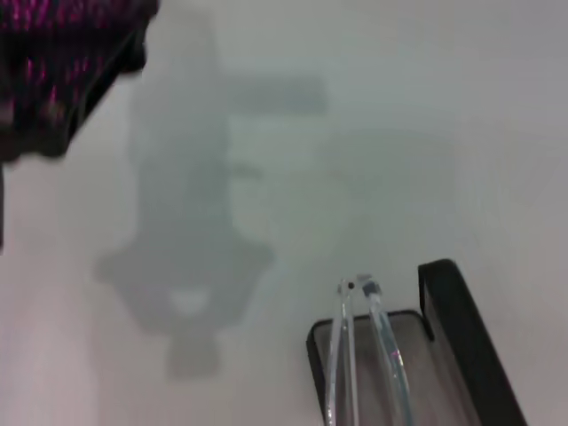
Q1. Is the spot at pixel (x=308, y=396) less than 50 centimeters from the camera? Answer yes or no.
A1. Yes.

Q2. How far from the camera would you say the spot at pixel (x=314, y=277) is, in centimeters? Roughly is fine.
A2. About 31 centimeters.

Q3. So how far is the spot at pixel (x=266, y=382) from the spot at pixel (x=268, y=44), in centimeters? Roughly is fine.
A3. About 27 centimeters.

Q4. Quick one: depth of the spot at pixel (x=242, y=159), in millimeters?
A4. About 352 millimeters.

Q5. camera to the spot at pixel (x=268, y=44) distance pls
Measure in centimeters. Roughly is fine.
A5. About 43 centimeters.

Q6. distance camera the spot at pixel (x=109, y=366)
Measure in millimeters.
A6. About 255 millimeters.

